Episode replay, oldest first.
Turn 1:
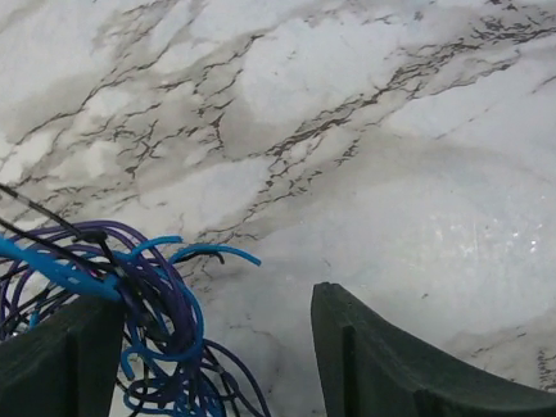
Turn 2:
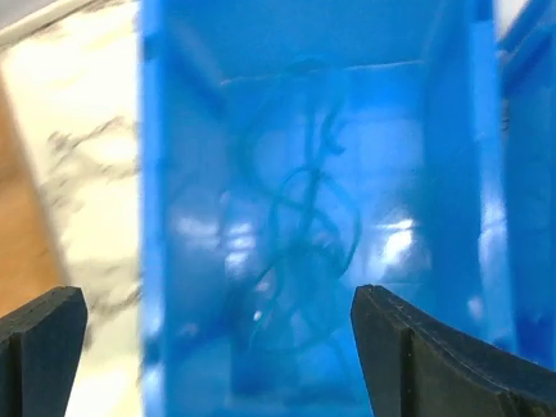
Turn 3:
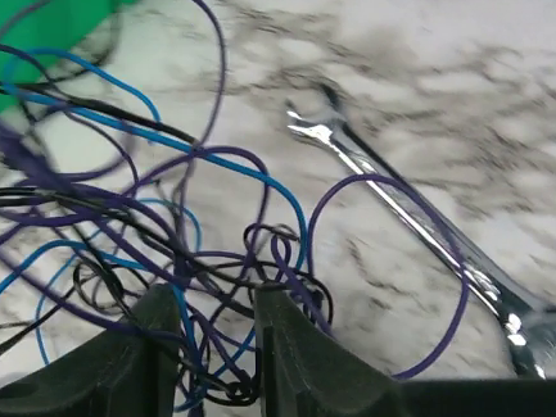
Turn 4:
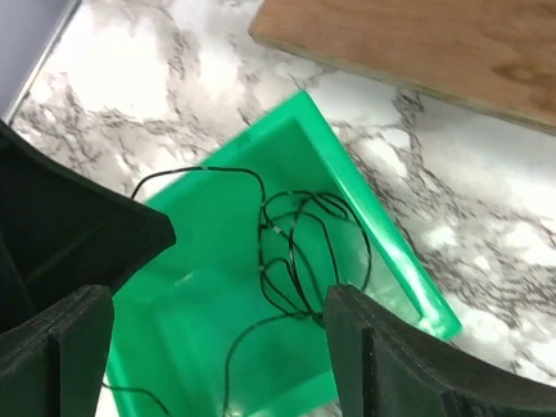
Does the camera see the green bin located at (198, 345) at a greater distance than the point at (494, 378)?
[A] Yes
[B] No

[A]

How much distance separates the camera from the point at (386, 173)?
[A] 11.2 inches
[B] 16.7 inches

[A]

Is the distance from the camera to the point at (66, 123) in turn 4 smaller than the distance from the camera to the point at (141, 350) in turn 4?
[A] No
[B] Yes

[A]

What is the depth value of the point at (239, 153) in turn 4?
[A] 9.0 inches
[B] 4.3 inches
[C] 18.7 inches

[A]

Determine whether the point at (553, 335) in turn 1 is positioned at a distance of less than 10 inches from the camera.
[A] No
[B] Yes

[B]

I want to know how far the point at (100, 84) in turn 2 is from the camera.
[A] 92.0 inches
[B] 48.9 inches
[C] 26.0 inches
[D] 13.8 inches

[D]

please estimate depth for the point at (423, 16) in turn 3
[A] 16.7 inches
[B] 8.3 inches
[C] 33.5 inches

[B]

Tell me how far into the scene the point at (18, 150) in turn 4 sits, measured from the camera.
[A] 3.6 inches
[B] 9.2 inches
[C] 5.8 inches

[C]

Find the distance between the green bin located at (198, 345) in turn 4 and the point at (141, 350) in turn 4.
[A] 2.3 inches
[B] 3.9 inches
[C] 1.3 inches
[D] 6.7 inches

[C]

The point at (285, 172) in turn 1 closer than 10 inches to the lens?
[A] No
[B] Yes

[B]

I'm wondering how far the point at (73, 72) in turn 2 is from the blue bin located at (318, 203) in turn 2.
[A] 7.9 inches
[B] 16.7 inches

[A]

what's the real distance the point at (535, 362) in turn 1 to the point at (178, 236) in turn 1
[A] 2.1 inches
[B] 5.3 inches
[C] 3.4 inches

[B]

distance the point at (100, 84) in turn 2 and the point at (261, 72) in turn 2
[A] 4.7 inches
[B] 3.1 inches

[A]

